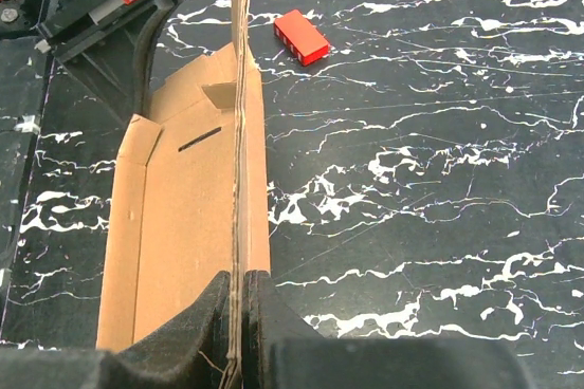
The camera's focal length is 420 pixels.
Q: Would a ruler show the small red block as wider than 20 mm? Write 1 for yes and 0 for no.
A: 1
